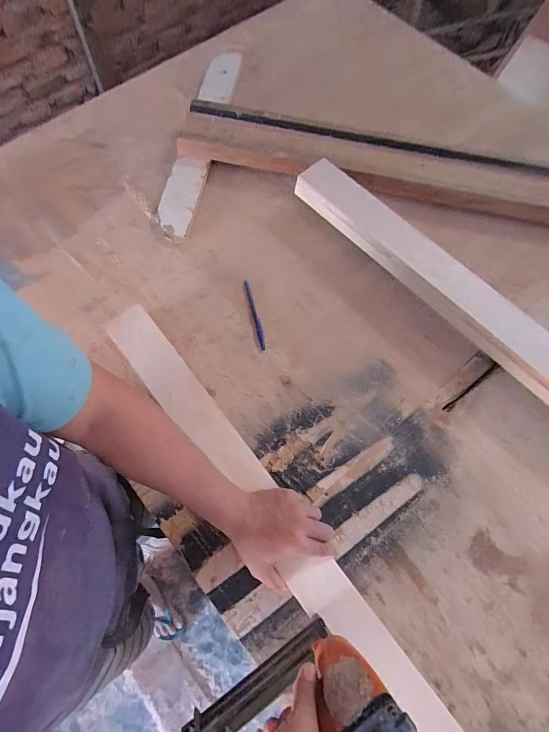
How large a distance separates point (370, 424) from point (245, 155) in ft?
2.045

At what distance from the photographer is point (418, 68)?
2.862ft

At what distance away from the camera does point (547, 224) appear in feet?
2.561

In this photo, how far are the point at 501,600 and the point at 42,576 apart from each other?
0.611 metres

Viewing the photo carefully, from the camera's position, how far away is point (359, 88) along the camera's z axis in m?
0.976

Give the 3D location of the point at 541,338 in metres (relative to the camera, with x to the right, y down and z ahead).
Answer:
(0.415, -0.040, 0.599)

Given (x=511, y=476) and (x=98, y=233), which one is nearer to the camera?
(x=511, y=476)

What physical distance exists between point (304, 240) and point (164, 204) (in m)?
0.307

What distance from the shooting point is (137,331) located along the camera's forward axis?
58.9 cm

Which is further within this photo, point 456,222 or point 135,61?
point 135,61

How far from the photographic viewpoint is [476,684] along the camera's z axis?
1.598 ft

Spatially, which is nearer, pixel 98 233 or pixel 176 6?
pixel 98 233

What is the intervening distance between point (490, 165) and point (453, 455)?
0.603 meters

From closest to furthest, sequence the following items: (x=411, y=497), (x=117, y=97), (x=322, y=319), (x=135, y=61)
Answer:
(x=411, y=497) → (x=322, y=319) → (x=117, y=97) → (x=135, y=61)

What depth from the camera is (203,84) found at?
0.991m

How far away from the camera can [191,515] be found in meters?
0.524

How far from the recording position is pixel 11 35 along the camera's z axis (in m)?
1.222

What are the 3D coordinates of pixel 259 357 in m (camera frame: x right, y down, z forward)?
(-0.033, -0.013, 0.634)

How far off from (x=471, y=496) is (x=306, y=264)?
1.632 ft

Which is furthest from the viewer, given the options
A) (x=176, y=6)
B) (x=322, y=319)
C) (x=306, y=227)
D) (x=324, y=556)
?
(x=176, y=6)

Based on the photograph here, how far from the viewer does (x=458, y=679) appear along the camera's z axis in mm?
488

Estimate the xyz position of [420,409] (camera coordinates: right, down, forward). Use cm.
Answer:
(24.6, 7.9, 62.6)

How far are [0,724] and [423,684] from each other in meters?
0.476
